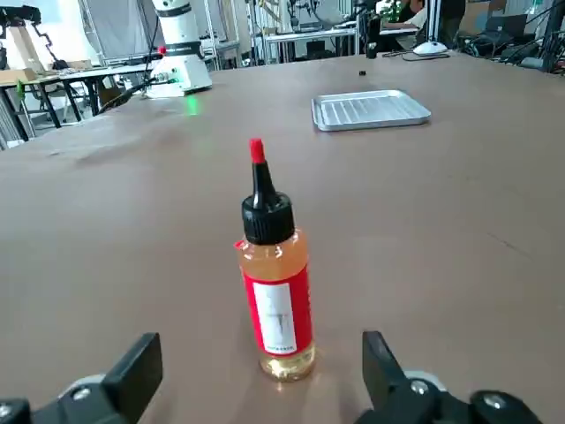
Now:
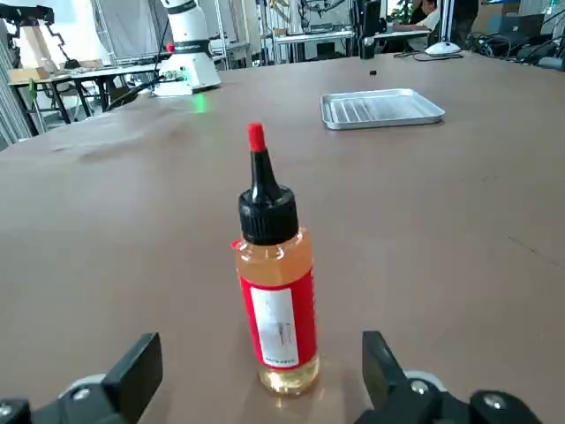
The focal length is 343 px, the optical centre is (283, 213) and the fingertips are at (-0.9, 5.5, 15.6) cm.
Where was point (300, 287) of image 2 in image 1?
[297, 281]
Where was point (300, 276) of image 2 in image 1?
[297, 271]
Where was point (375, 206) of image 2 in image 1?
[365, 205]
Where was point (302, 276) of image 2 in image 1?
[299, 271]
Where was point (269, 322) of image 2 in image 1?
[270, 313]
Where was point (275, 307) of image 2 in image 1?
[275, 300]
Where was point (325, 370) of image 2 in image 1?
[320, 356]
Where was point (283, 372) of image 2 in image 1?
[283, 358]
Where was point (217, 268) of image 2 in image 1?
[217, 267]
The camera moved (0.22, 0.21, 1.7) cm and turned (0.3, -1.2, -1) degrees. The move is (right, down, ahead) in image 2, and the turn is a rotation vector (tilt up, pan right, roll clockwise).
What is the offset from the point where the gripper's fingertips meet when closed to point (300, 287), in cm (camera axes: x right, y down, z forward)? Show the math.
Same point in image 1: (297, 281)
Lens distortion: small
With the camera's turn undone = (297, 281) rotated by (-0.3, 1.2, 1) degrees = (303, 283)
Shift in y = 283 − 287 = -4 px, too small to triangulate
Estimated depth ≈ 13.8 cm
Right of the camera = (x − centre x) × depth ÷ focal length = (300 − 283) × 13.8 ÷ 343 = 0.7 cm
Down from the camera = (y − centre y) × depth ÷ focal length = (287 − 213) × 13.8 ÷ 343 = 3.0 cm
From the fingertips = (right, down, depth) − fingertips = (0.7, 3.0, 13.8) − (-0.9, 5.5, 15.6) = (1.6, -2.5, -1.8) cm
Between the fingers? no
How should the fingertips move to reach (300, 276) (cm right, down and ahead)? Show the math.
Same point in image 1: (297, 271)
Lens distortion: small
With the camera's turn undone = (297, 271) rotated by (-0.3, 1.2, 1) degrees = (303, 273)
Shift in x = 303 − 300 = 3 px, too small to triangulate
Estimated depth ≈ 13.7 cm
Right of the camera = (x − centre x) × depth ÷ focal length = (300 − 283) × 13.7 ÷ 343 = 0.7 cm
Down from the camera = (y − centre y) × depth ÷ focal length = (276 − 213) × 13.7 ÷ 343 = 2.5 cm
From the fingertips = (right, down, depth) − fingertips = (0.7, 2.5, 13.7) − (-0.9, 5.5, 15.6) = (1.6, -3.0, -1.9) cm
Between the fingers? no
